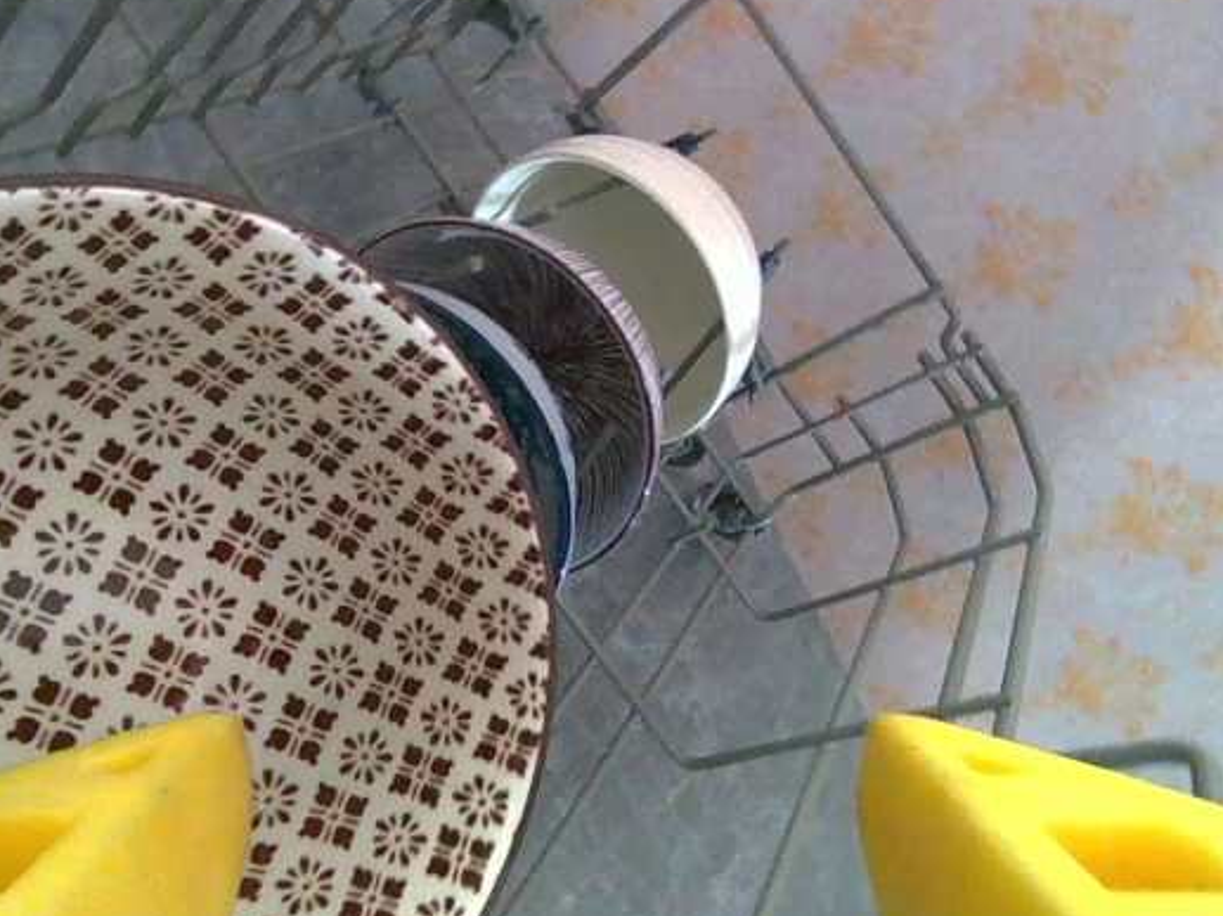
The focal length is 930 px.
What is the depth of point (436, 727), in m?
0.146
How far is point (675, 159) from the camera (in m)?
0.308
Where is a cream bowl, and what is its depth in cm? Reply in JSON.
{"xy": [651, 240], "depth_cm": 29.5}
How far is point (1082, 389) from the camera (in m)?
0.455
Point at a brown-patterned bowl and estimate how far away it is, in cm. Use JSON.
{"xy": [98, 538], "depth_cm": 14.6}
